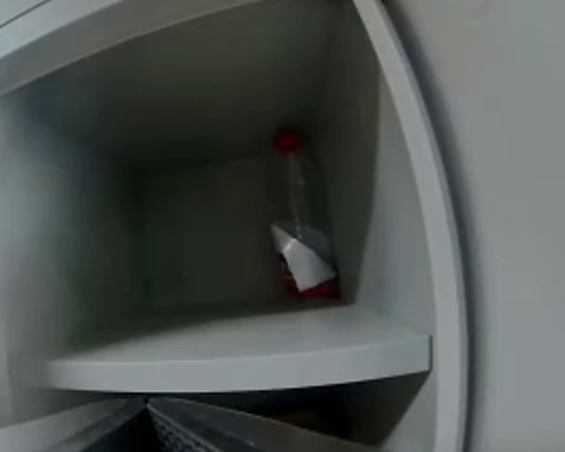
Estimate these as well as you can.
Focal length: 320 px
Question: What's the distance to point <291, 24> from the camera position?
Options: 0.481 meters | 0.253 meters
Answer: 0.253 meters

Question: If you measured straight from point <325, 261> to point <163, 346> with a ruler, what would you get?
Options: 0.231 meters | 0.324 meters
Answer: 0.231 meters

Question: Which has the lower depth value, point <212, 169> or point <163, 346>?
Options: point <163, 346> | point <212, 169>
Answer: point <163, 346>

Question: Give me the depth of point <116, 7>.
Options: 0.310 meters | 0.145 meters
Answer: 0.145 meters

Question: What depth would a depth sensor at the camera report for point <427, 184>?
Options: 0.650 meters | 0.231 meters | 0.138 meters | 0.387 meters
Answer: 0.138 meters

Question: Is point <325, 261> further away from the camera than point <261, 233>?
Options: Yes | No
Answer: No

